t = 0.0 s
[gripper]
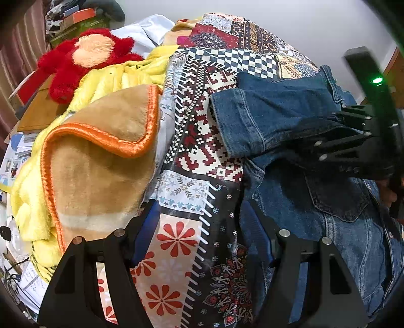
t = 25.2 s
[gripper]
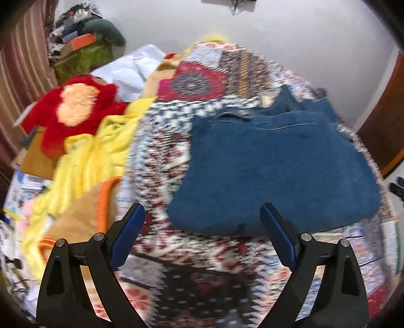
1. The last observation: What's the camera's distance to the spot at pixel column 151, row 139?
251 millimeters
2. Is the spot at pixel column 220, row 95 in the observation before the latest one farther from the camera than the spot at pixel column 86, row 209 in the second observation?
yes
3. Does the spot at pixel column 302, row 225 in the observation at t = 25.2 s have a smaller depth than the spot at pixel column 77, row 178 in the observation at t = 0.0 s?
no
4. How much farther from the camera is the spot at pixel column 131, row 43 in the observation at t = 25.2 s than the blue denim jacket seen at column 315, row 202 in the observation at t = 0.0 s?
896 millimeters
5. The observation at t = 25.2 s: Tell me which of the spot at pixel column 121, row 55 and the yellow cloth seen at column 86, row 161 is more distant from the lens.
the spot at pixel column 121, row 55
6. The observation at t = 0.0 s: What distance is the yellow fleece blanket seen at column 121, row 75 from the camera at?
158 millimeters
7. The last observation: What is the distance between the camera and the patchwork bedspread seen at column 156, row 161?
239 millimeters
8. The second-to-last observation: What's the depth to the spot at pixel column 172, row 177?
172 millimeters
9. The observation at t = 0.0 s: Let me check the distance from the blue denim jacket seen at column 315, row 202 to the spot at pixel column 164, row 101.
219 millimeters
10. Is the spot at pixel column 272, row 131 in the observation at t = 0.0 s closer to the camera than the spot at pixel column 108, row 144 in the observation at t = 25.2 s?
yes
